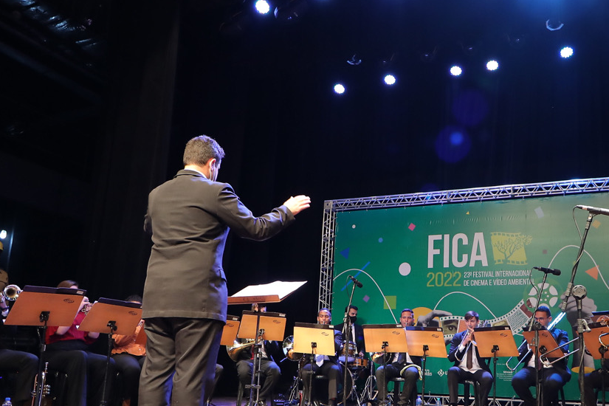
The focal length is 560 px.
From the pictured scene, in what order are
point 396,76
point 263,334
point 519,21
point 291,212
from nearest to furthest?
point 291,212 < point 263,334 < point 519,21 < point 396,76

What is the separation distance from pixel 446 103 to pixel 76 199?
24.3 ft

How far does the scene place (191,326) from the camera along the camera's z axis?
314 cm

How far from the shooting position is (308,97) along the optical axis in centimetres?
1151

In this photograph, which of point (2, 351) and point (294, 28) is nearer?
point (2, 351)

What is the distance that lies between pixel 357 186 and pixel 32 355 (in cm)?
651

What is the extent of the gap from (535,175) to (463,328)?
288cm

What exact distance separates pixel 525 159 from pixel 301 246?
445cm

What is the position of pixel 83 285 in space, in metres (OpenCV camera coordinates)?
(-2.79, 1.14, 7.77)

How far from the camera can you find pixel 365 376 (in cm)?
882

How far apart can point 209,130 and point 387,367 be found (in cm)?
511

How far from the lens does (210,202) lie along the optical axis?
3.26 m

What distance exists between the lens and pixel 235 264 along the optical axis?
1113 cm

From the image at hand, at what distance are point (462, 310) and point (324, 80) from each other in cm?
492

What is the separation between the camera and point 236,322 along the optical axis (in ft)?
21.7

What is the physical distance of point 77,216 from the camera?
11.9 metres

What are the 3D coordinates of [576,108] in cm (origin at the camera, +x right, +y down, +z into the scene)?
(452, -154, 891)

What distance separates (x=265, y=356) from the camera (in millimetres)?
8123

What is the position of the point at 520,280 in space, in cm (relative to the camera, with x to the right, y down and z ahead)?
(351, 125, 851)

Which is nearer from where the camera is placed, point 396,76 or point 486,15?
point 486,15

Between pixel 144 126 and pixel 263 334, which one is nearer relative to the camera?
pixel 263 334

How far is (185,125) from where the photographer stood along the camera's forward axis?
33.8 ft

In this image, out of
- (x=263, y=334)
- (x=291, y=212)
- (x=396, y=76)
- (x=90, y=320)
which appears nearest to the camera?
(x=291, y=212)
